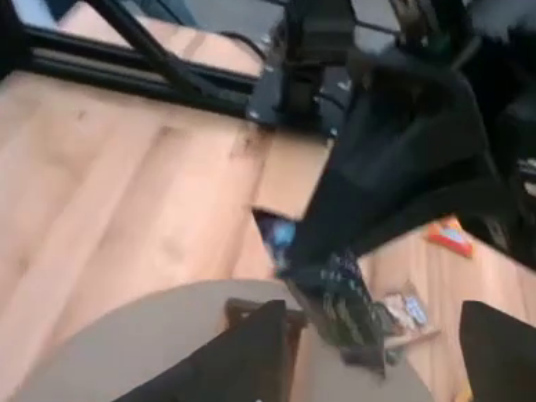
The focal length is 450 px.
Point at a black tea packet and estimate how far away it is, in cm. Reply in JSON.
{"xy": [329, 288], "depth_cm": 15.2}
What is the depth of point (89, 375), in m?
0.366
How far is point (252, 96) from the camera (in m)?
0.587
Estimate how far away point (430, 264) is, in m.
0.509
